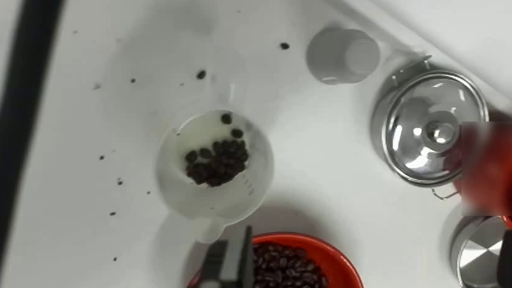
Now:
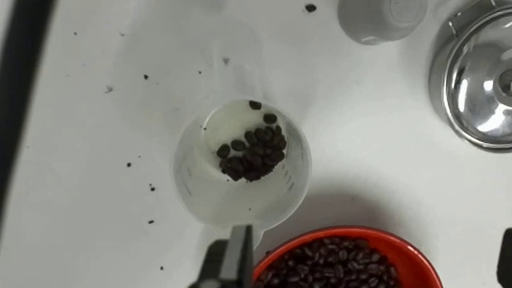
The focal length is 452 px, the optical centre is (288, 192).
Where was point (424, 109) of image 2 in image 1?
[365, 144]
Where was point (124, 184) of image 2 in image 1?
[95, 173]
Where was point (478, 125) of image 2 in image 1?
[407, 162]
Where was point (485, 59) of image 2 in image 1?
[416, 110]
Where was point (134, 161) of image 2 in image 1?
[107, 155]
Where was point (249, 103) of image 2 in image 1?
[221, 117]
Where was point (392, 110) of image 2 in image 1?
[340, 141]
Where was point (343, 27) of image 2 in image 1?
[309, 66]
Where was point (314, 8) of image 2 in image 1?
[288, 46]
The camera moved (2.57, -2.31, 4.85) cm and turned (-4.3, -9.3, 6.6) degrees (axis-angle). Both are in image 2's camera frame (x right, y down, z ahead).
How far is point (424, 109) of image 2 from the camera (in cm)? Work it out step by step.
In image 1: (365, 144)
Lens distortion: small
With the camera's turn undone = (365, 144) rotated by (4.3, 9.3, -6.6) degrees = (436, 93)
Parallax in y = 93 - 109 = -16 px
Pixels from centre = 93 - 192 = -99 px
Depth = (focal length * move down - pixels from centre * move ahead) / parallax = (452 * (-2.31) - (-99) * 4.85) / (-16) = (-1044.12 - (-480.15)) / (-16) = -563.97 / (-16) = 35.2 cm
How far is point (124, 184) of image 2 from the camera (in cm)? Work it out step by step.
In image 1: (95, 173)
Lens distortion: small
With the camera's turn undone = (95, 173) rotated by (4.3, 9.3, -6.6) degrees = (173, 158)
Parallax in x = 173 - 124 = 49 px
Pixels from centre = 173 - 288 = -115 px
Depth = (focal length * move right - pixels from centre * move ahead) / parallax = (452 * 2.57 - (-115) * 4.85) / 49 = (1161.64 - (-557.75)) / 49 = 1719.39 / 49 = 35.1 cm
